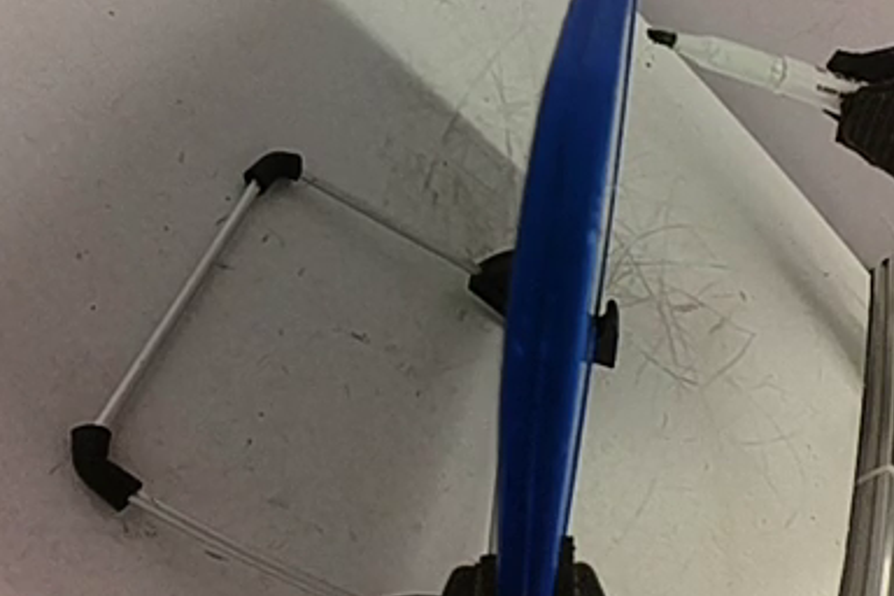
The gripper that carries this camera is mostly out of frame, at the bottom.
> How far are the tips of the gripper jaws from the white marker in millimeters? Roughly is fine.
142 millimeters.
